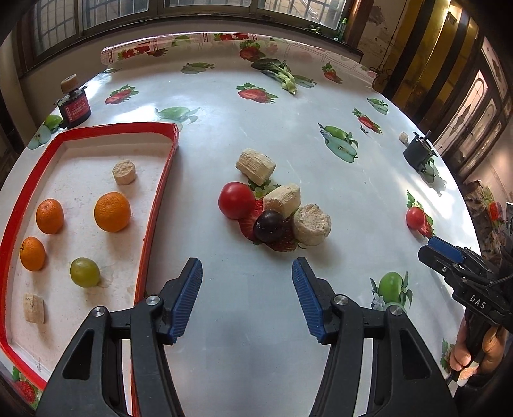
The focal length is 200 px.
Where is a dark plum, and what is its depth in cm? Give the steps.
Position in the image: (269, 225)
Edge pixels: (257, 240), (282, 215)
Apparent span = sqrt((282 - 257)**2 + (240 - 215)**2) = 35 px
Physical span ~ 2.9 cm
Distance = focal length * physical span / apparent span = 200 * 2.9 / 35 = 16.6 cm
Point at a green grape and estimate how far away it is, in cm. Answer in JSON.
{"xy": [85, 272], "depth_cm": 11.0}
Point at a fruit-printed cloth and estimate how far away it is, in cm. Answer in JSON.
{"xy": [288, 134], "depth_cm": 26.2}
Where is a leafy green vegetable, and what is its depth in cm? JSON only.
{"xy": [282, 75], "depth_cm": 35.7}
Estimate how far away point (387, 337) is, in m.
0.049
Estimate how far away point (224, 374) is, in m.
0.109
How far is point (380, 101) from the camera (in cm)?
45.4
